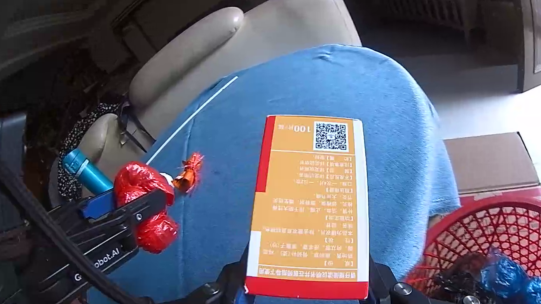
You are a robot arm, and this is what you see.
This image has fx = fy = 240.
**If one sentence says the red basket near 477,225 is not left of centre and another says the red basket near 477,225 is not right of centre, which sentence is wrong, the first or the second?**
The second.

**Is more or less of the red basket near 477,225 found on the photo's right half than on its left half?**
More.

